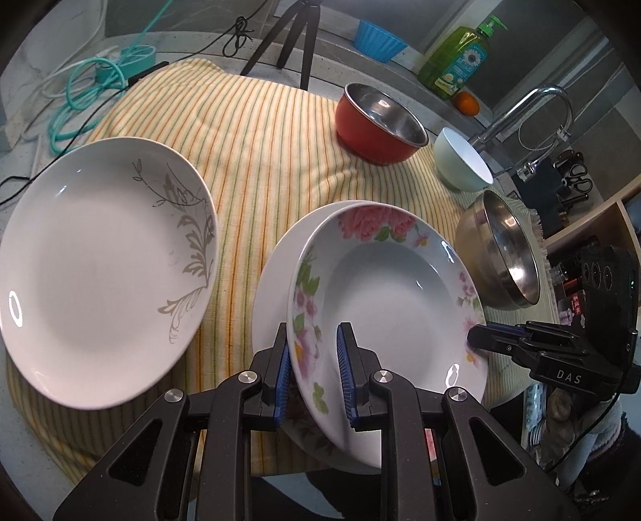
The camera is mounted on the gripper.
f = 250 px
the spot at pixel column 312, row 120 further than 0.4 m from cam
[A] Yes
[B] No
B
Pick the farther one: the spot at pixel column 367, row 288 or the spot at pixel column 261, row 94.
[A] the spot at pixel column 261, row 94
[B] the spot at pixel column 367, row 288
A
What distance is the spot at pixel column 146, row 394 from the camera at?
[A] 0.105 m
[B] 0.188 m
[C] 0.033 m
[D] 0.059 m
A
